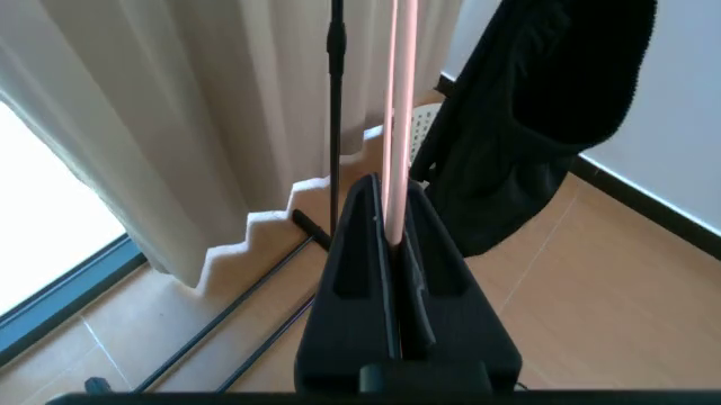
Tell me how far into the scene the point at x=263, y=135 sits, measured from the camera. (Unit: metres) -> 0.989 m.
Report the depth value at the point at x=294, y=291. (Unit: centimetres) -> 118.9 cm.
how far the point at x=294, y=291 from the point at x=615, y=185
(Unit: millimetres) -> 1302 mm.
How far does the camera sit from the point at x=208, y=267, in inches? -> 47.5 in.
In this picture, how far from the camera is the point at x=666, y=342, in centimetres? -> 115.5 cm.
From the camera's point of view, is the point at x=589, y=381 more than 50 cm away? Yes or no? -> Yes.
